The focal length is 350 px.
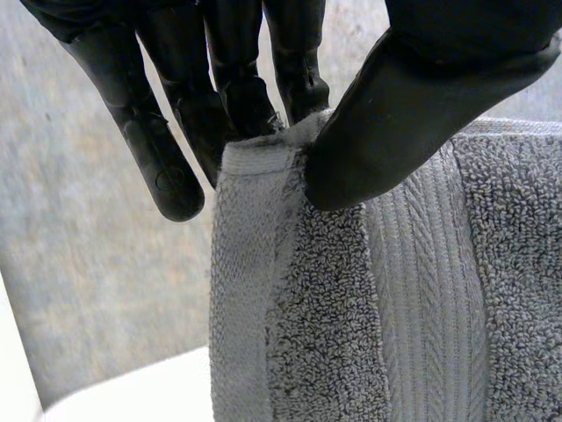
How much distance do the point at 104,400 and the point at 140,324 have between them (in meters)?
0.13

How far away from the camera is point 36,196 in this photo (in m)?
0.57

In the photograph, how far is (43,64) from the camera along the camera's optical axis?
56.6cm

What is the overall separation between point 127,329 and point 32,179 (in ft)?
1.00

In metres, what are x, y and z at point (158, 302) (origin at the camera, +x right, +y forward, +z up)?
(-0.229, 0.639, -0.165)

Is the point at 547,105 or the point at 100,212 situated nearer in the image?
the point at 100,212

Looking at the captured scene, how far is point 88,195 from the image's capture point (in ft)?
1.95

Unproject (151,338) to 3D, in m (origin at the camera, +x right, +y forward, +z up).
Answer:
(-0.242, 0.636, -0.232)

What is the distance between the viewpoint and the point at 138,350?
2.062 feet

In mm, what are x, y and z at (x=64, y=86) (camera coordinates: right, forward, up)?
(-367, 577, 215)

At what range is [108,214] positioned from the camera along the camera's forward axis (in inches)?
23.88

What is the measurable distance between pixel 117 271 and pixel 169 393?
0.23 meters

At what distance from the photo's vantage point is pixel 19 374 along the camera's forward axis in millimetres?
534

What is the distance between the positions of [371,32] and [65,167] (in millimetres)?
684

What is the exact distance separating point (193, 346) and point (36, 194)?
38.5 cm

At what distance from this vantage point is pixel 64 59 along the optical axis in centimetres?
57.6

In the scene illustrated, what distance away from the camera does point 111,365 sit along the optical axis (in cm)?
61.5

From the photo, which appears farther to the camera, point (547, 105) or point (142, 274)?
point (547, 105)

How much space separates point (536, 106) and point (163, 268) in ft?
3.44

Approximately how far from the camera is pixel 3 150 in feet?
1.82

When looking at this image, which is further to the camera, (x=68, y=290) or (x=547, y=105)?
(x=547, y=105)
